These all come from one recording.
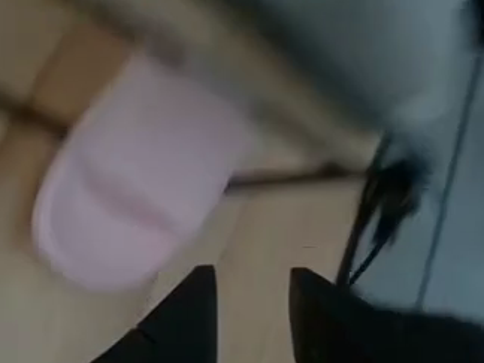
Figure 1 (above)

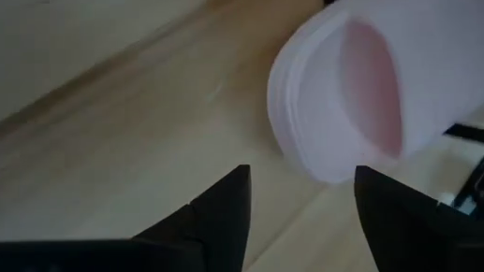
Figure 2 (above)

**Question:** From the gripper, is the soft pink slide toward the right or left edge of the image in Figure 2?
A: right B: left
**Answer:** A

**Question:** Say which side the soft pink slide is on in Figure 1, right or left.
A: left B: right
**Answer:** A

